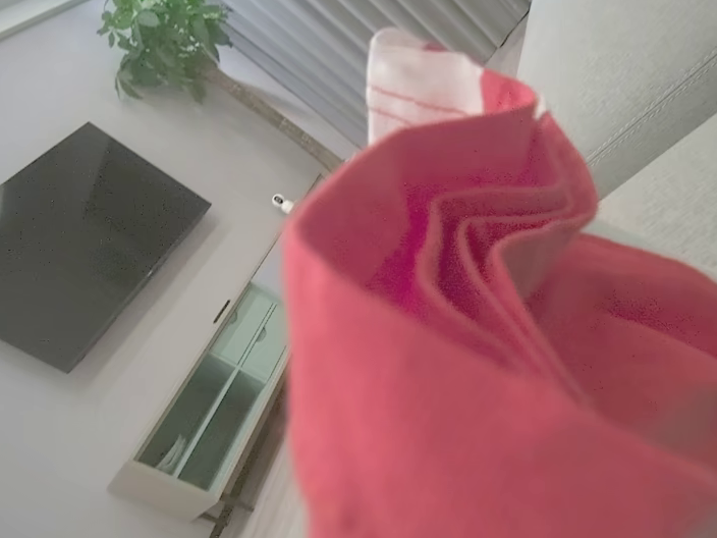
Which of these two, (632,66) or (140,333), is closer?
(632,66)

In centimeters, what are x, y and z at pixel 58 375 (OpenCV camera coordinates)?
(-122.8, 44.9, 225.7)

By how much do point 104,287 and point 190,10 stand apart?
1804mm

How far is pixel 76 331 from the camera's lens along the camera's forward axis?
233.0cm

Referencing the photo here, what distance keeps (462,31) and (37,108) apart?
2.539m

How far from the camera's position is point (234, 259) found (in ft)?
9.879

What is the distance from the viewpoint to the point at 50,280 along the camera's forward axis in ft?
7.896

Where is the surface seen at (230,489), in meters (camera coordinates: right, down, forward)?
(-0.530, 0.918, 2.113)

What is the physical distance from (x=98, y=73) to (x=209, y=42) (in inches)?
25.86

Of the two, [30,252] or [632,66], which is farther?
[30,252]

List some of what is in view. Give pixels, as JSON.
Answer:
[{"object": "bunched garment", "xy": [507, 411]}]

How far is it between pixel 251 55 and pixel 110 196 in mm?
1874

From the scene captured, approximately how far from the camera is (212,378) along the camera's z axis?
227.9 cm

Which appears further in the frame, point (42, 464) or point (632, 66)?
point (42, 464)

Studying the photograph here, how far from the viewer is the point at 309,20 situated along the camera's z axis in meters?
3.834

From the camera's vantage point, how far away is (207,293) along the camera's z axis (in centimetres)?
280.6

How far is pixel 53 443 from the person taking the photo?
2107 millimetres

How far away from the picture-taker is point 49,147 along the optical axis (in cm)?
287.1
